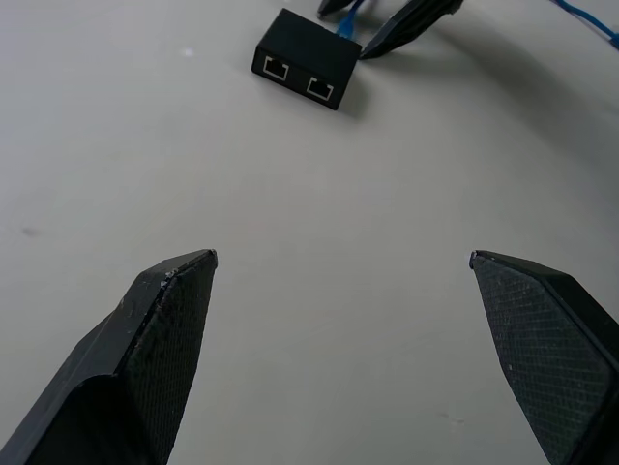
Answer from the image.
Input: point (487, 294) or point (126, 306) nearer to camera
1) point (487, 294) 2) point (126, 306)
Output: 2)
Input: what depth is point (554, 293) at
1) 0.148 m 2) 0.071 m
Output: 2)
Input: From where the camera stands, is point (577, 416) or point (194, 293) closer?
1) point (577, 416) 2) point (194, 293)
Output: 1)
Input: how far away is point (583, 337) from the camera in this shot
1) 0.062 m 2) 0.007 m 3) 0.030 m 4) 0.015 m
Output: 1)
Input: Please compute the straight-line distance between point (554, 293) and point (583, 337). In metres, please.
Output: 0.011 m
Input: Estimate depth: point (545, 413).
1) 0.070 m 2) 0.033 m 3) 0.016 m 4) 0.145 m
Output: 1)
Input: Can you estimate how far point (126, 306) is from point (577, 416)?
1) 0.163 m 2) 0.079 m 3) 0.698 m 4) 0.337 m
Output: 2)
